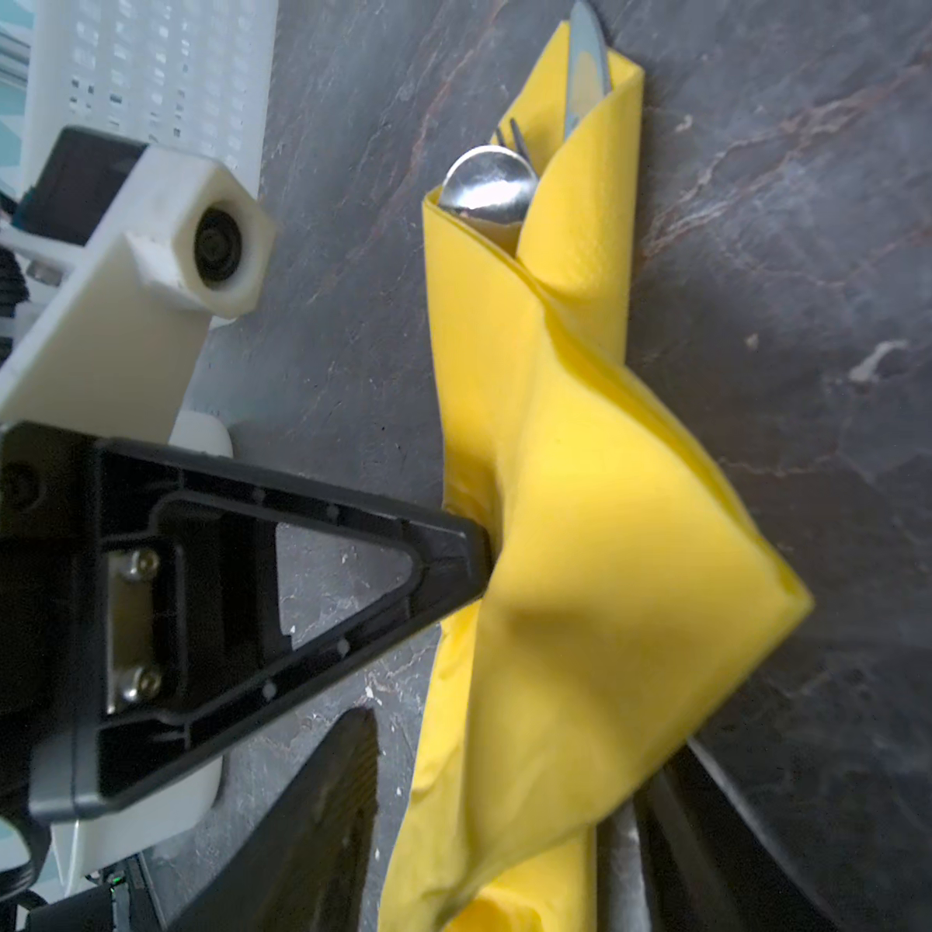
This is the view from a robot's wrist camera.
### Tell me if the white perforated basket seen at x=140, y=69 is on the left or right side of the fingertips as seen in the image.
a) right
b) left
b

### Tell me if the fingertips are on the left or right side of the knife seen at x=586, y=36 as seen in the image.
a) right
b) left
b

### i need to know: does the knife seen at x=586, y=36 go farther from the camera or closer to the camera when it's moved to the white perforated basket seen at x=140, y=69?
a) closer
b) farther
b

